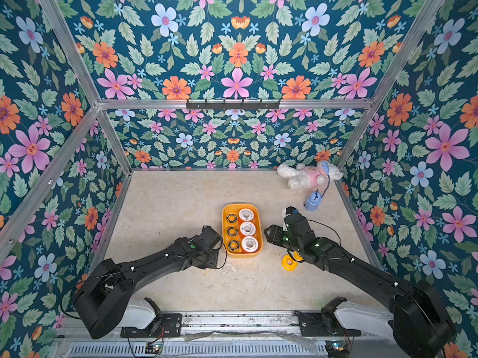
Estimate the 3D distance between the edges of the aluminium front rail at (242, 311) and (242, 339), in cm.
8.3
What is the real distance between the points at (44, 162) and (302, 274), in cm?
99.9
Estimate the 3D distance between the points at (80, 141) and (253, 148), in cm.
79.0
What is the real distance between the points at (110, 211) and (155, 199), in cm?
23.2
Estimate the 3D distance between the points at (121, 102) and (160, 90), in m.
0.188
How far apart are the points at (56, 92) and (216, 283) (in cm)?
88.7
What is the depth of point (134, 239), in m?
0.960
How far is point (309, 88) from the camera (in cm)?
91.4
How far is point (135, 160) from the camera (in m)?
1.215
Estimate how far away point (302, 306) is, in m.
0.795
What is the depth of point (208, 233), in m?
0.683
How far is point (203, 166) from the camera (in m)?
1.255
